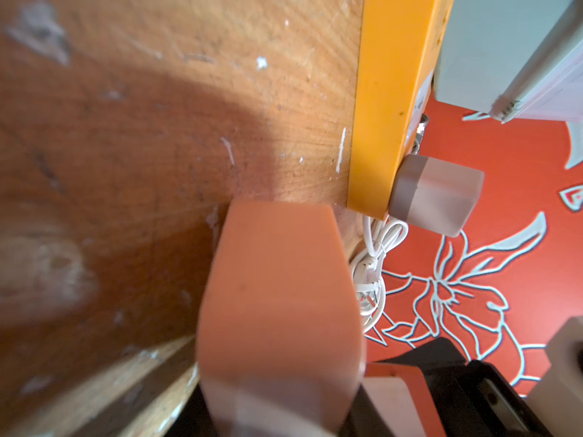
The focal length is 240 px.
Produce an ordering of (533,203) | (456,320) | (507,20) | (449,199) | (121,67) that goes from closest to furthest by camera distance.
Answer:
(121,67), (449,199), (507,20), (533,203), (456,320)

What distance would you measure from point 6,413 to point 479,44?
366mm

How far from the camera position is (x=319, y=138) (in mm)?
120

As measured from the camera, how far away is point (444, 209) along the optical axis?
0.166m

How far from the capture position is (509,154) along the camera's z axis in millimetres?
443

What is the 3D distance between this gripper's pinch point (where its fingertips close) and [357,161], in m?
0.126

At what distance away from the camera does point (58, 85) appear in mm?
34

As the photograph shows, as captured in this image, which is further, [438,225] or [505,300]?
[505,300]

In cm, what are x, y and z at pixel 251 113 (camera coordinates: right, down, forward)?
(-1.2, -3.0, 7.2)

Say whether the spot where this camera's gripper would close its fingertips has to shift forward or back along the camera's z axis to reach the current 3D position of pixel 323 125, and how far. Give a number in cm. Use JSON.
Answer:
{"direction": "forward", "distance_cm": 2.2}

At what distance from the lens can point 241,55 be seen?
0.062 m

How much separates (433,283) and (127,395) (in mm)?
609

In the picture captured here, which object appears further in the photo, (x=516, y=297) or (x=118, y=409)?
(x=516, y=297)

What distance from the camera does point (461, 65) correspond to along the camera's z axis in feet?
0.975

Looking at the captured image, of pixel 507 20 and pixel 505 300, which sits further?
pixel 505 300

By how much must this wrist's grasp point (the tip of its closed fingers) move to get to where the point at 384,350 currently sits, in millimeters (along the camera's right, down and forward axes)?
(243, 269, 560)

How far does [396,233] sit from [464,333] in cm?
38.3

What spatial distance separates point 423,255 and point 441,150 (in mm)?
210

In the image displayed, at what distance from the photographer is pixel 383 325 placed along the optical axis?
2.104 feet

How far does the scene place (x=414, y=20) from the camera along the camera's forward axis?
4.27 inches

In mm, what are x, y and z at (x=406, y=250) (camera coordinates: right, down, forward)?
(256, 66, 570)

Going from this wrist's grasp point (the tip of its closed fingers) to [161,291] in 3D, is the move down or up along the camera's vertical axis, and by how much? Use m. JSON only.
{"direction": "up", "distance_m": 0.029}

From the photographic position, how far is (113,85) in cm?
4.0

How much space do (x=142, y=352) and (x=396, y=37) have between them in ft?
0.504

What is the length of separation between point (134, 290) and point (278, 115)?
6.6 cm

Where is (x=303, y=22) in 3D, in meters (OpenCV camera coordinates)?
(0.004, -0.060, 0.078)

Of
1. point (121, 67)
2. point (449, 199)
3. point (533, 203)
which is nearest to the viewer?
point (121, 67)
